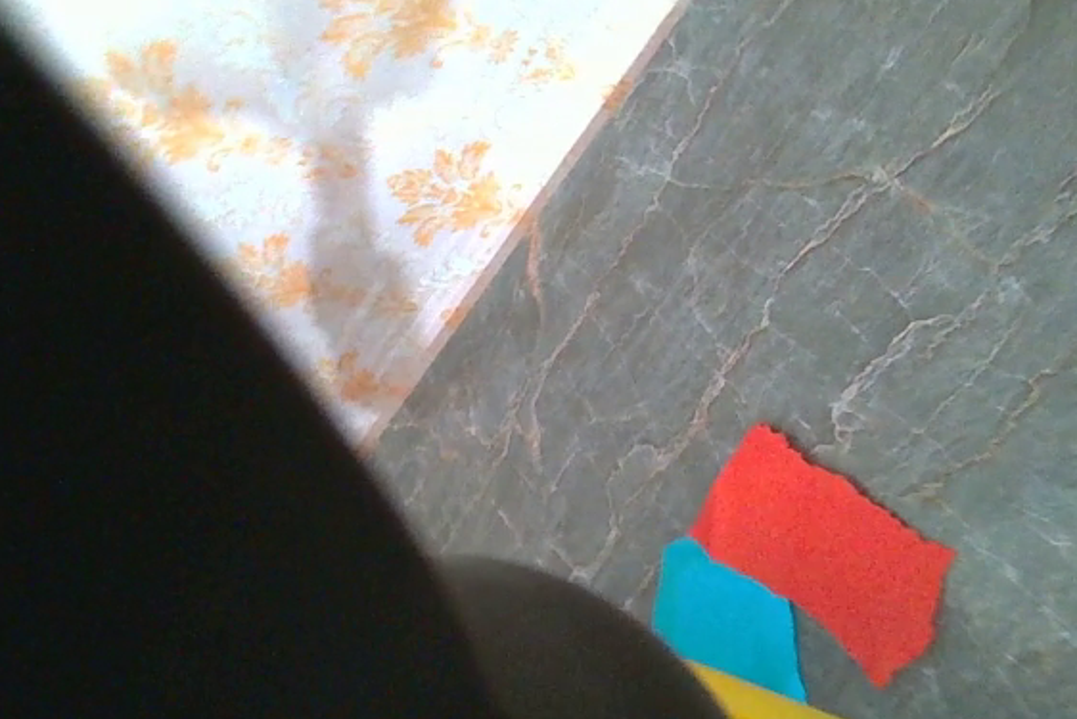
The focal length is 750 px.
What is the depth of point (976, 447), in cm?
17.2
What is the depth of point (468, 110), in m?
0.290
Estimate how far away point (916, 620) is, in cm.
17.8
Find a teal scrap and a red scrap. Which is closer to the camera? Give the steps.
Teal scrap: pixel (723, 614), depth ~ 22.5 cm
Red scrap: pixel (819, 547), depth ~ 20.1 cm
Comparison: 20.1 < 22.5
Closer: red scrap
